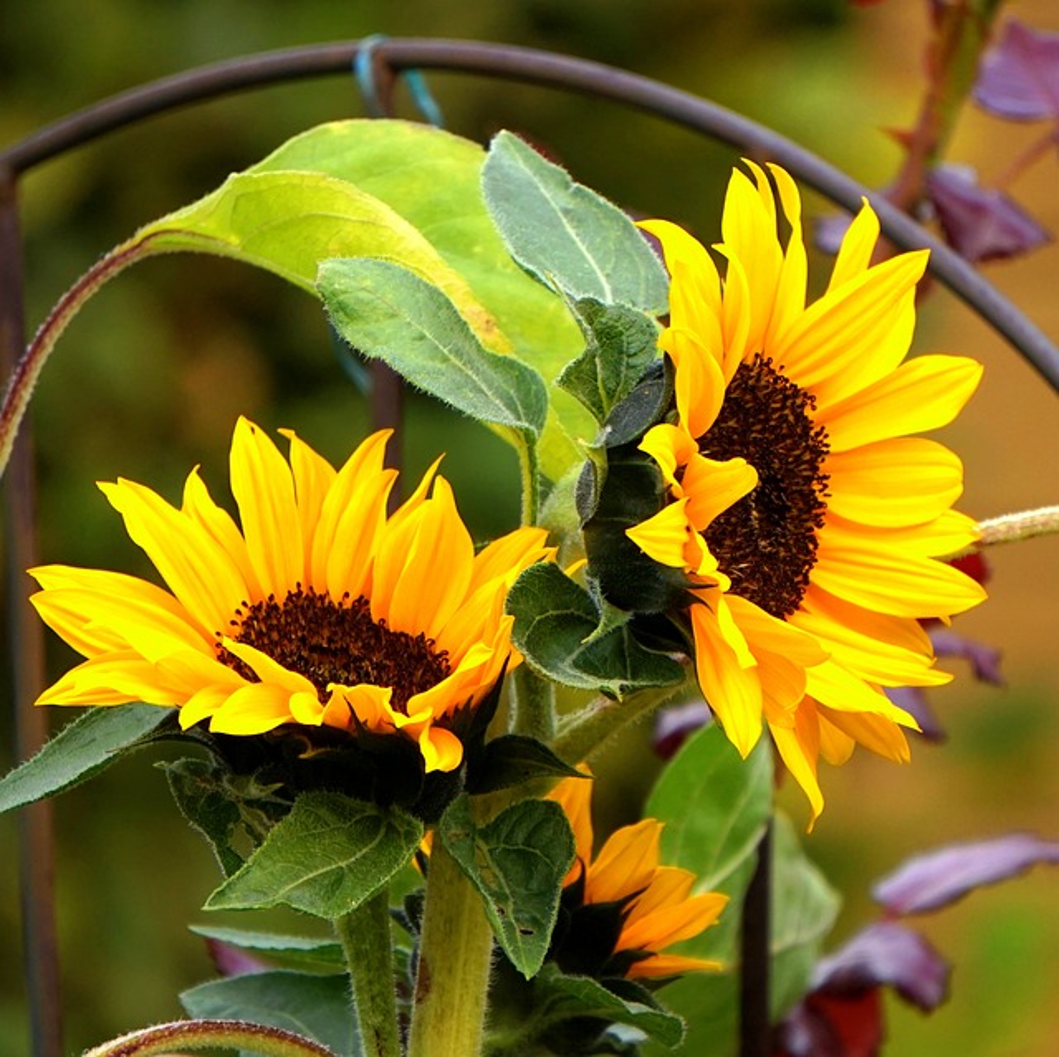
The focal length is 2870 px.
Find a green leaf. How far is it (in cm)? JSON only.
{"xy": [306, 232], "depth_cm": 70.3}
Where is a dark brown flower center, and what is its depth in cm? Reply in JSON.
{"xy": [778, 495], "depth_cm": 64.3}
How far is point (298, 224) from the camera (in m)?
0.70
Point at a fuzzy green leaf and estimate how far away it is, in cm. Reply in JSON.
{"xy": [429, 343], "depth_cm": 62.7}
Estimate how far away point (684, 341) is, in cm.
59.2
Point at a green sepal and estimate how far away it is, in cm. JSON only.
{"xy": [323, 857], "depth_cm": 59.9}
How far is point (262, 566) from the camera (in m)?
0.65
